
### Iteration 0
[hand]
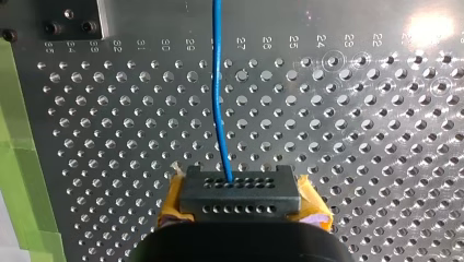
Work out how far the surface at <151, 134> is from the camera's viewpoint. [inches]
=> 11.4
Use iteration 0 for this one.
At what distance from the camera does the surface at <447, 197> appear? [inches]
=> 10.9

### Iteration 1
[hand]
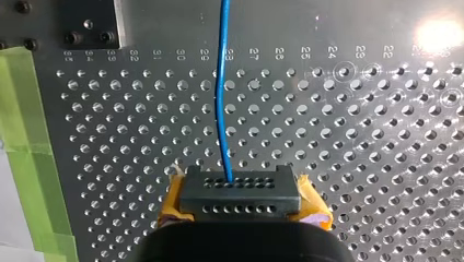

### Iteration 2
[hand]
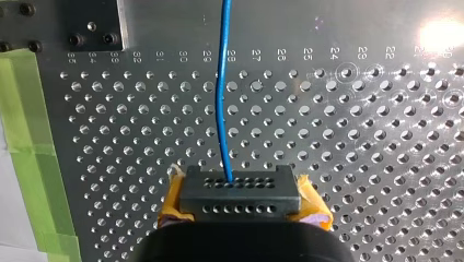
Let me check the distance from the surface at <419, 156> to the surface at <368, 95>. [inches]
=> 2.7
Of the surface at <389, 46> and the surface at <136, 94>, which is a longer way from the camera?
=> surface at <136, 94>
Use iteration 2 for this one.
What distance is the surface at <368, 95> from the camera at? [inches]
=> 10.2
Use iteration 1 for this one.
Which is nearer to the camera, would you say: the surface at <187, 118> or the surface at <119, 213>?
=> surface at <187, 118>

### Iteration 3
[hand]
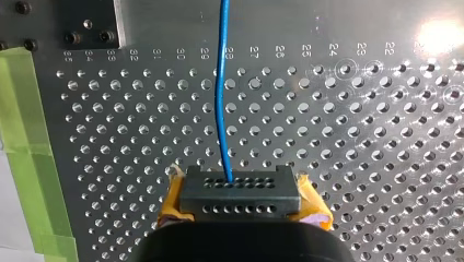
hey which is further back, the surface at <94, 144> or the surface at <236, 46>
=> surface at <94, 144>
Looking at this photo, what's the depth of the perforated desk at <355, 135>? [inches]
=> 10.6
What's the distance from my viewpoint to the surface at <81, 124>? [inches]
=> 11.9
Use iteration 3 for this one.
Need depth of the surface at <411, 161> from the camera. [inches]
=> 10.6
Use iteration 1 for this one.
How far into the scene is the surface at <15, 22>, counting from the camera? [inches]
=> 11.0
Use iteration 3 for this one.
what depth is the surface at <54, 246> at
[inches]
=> 14.0
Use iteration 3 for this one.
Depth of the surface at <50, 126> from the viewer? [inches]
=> 12.1
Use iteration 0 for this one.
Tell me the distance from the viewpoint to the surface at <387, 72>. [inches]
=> 9.8
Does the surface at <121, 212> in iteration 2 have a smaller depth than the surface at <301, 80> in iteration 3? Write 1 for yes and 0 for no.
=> 0
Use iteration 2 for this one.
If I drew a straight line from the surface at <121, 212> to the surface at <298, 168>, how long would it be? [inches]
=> 7.1
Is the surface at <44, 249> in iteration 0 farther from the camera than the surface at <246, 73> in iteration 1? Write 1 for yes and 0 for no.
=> 1
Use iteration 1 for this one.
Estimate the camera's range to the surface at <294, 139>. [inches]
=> 11.0
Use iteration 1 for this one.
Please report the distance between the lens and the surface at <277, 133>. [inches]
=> 11.1
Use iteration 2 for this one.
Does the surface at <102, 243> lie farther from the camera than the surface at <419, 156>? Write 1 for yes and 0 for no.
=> 1
